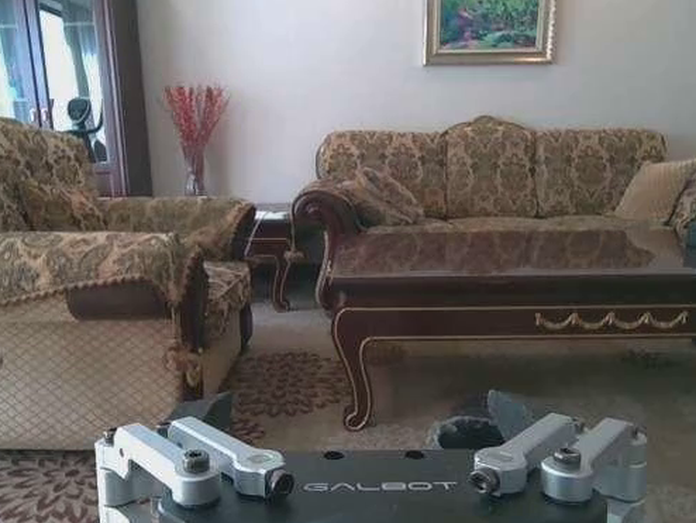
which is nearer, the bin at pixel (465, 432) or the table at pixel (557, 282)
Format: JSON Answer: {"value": "bin"}
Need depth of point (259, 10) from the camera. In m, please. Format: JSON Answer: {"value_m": 3.42}
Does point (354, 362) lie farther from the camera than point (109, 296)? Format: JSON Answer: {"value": true}
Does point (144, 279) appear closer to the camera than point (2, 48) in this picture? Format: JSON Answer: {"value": true}
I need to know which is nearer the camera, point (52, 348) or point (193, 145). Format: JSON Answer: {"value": "point (52, 348)"}
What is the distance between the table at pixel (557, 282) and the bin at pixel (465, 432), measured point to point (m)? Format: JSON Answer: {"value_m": 0.58}
